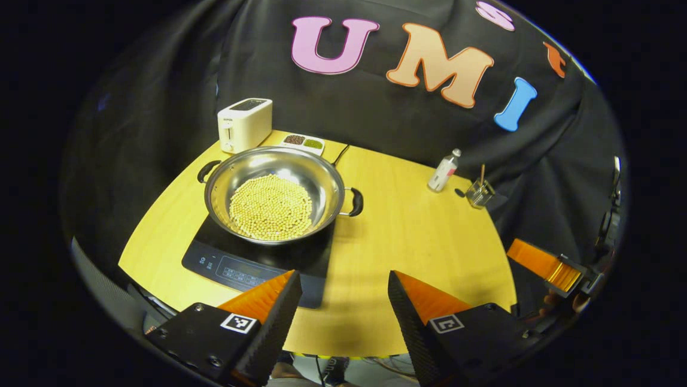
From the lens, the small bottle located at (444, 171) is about 57 centimetres away.
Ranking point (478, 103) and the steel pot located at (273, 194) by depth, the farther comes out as point (478, 103).
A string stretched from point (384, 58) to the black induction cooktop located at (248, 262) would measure 72 centimetres.
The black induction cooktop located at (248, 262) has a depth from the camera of 30 centimetres.
